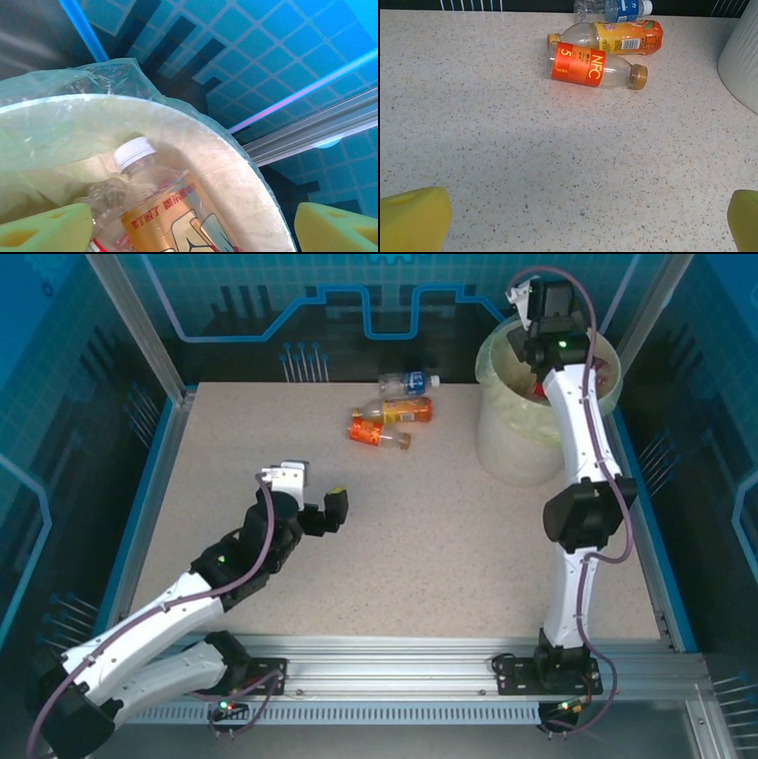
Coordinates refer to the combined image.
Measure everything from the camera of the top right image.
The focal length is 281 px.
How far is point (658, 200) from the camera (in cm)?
34.7
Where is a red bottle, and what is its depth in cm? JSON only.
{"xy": [595, 67], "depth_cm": 41.9}
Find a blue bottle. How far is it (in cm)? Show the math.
Pixel: (610, 3)
Opposite edges: (573, 9), (652, 6)
Size in pixels = sqrt((652 - 573)^2 + (9 - 6)^2) = 79 px
Physical size ≈ 16.6 cm
Distance from the camera = focal length * physical size / size in pixels = 281 * 16.6 / 79 = 59.0 cm
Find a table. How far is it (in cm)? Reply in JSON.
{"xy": [498, 144], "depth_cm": 36.7}
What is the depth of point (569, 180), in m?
0.348
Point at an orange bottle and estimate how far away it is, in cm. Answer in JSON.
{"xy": [617, 36], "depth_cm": 47.6}
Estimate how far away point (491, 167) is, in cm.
34.4
